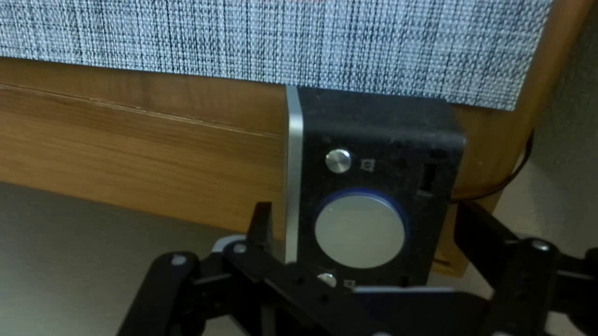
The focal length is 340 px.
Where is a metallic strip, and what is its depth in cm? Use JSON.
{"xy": [295, 115], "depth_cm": 13.6}
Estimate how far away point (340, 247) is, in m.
0.150
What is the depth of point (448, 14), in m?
0.162
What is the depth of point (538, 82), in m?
0.168
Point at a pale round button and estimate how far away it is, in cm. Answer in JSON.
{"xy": [360, 227], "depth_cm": 14.4}
